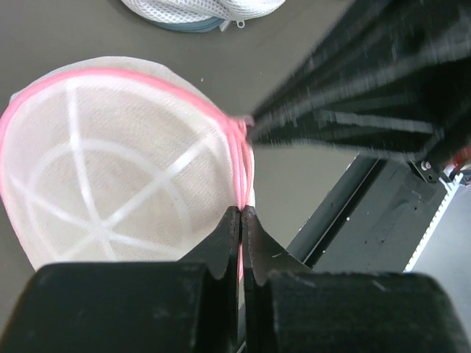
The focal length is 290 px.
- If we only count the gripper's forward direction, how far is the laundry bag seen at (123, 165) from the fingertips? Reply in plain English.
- Looking down the gripper's axis, the fingertips are behind the laundry bag seen at (123, 165) by 0.6 in.
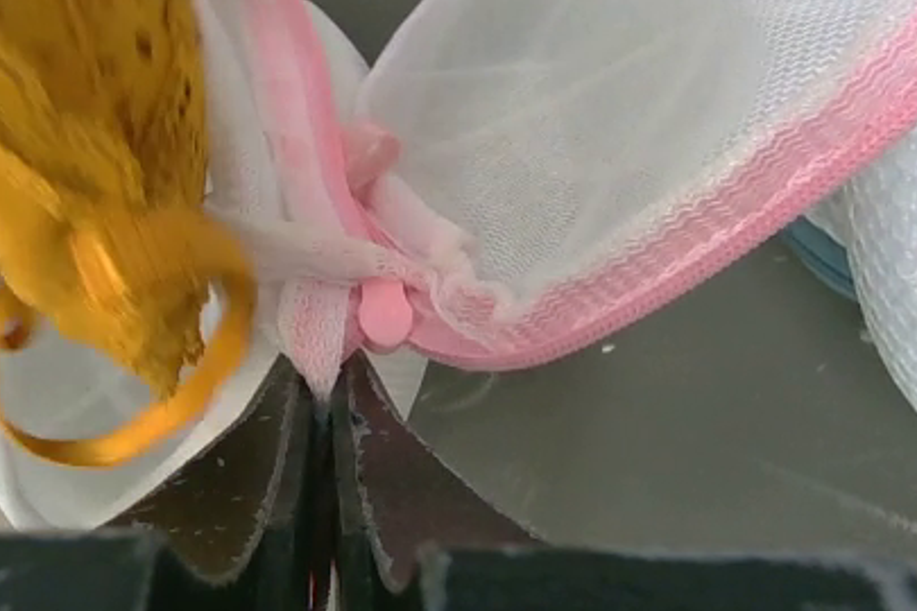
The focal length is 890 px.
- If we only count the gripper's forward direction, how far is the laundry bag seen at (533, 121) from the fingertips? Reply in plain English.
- Looking down the gripper's axis, the fingertips are behind the laundry bag seen at (533, 121) by 2.2 in.
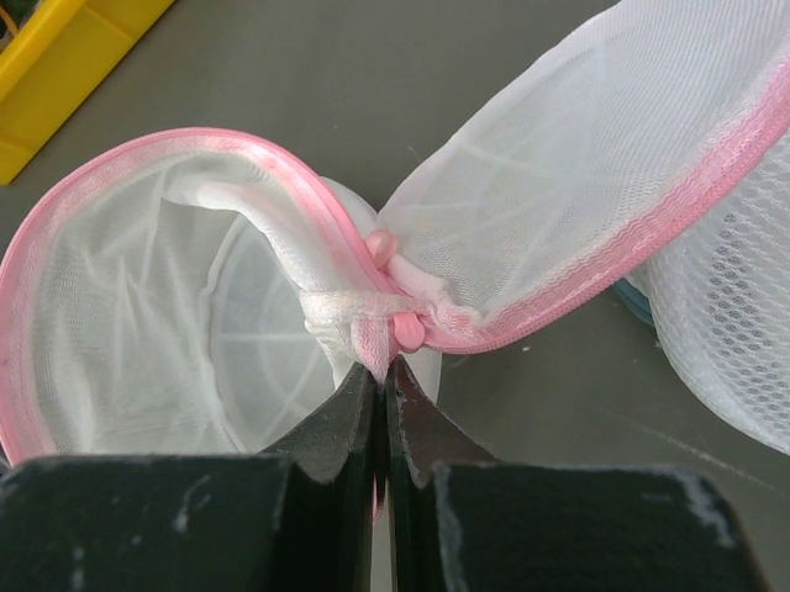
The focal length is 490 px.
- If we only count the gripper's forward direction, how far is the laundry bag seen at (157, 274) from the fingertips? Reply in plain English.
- Looking down the gripper's axis, the fingertips are behind the laundry bag seen at (157, 274) by 2.1 in.
